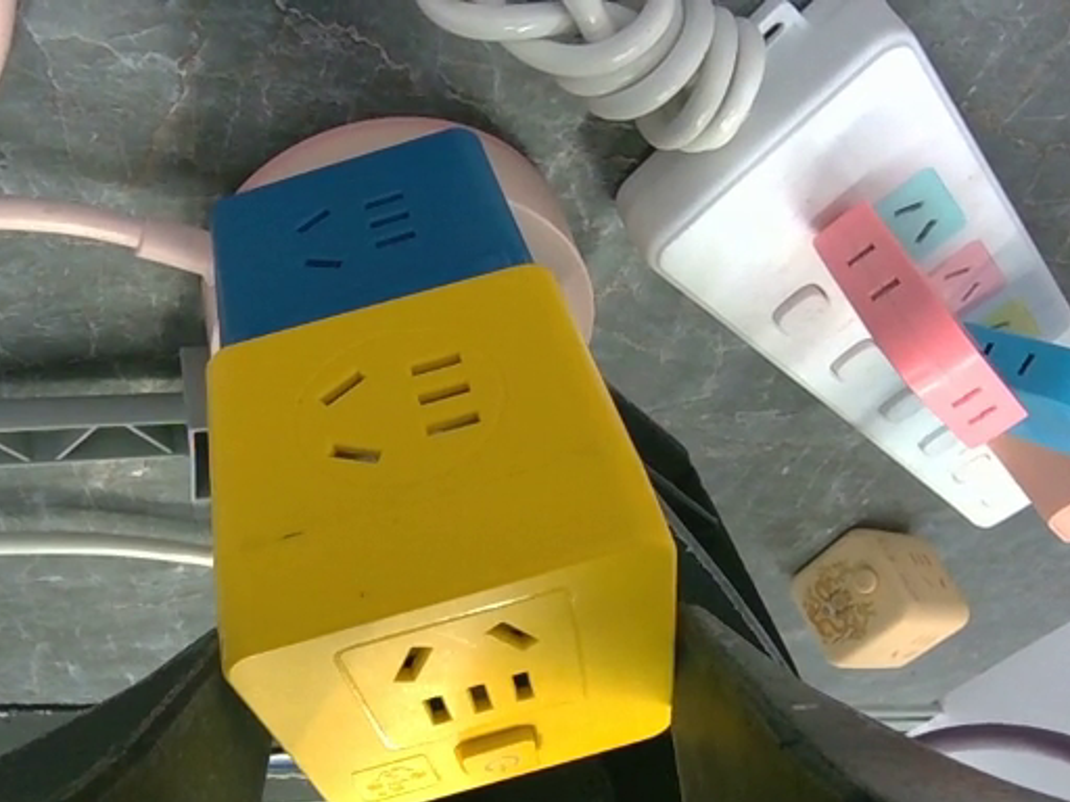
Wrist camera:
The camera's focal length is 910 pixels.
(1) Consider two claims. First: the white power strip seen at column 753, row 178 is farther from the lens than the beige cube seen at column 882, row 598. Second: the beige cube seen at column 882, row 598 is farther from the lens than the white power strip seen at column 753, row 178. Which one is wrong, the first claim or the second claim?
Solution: The first claim
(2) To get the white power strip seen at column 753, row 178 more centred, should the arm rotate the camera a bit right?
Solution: Yes
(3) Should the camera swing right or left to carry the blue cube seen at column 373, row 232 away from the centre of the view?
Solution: Right
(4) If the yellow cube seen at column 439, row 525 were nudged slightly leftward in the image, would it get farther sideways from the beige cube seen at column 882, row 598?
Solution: Yes
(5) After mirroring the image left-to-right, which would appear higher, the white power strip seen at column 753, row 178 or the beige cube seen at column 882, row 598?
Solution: The white power strip
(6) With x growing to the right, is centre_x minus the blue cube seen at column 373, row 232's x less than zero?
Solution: No
